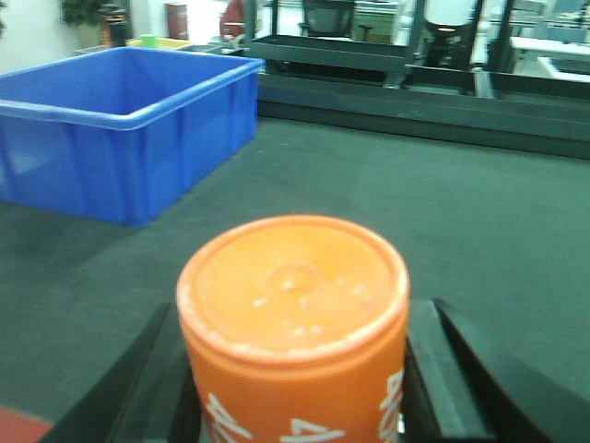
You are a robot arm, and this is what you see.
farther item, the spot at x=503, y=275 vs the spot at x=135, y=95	The spot at x=135, y=95
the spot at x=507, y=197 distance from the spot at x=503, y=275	255 mm
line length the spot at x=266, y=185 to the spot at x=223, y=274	728 mm
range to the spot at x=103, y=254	610 mm
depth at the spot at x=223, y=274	90 mm
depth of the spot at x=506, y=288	581 mm
